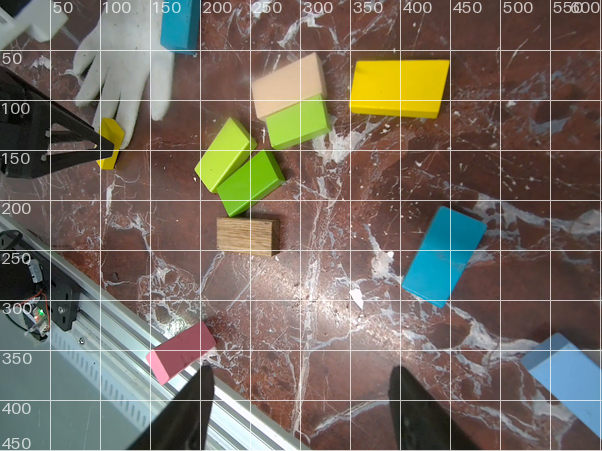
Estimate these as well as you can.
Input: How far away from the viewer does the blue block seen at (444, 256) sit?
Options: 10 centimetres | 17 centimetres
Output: 17 centimetres
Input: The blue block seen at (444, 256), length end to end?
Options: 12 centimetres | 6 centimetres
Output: 6 centimetres
